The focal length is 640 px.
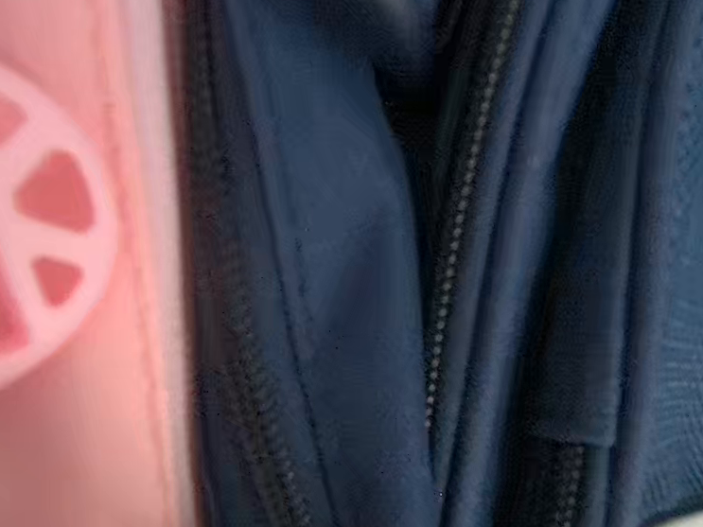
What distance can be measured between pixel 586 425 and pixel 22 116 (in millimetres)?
75

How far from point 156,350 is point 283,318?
0.049 ft

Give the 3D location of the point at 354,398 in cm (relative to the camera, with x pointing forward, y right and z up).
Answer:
(8.0, 0.1, -1.7)

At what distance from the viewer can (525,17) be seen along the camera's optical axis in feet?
0.249

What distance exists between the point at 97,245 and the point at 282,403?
0.027 m

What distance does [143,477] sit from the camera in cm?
7.9

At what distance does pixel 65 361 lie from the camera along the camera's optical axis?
2.78 inches

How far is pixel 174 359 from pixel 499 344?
0.042 metres

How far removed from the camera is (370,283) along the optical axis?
0.079 m

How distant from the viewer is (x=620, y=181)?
0.264ft

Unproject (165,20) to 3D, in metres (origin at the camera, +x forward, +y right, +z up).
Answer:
(0.072, -0.018, 0.022)

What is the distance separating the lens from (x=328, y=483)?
8.2cm

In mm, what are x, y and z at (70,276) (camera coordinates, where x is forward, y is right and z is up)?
(68, -28, -2)

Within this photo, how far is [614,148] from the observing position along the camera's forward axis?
0.081 metres

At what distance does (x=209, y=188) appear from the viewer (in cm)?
7.6

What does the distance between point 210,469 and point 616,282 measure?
59 millimetres

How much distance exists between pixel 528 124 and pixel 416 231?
0.059 feet

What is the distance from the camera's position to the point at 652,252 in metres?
0.081
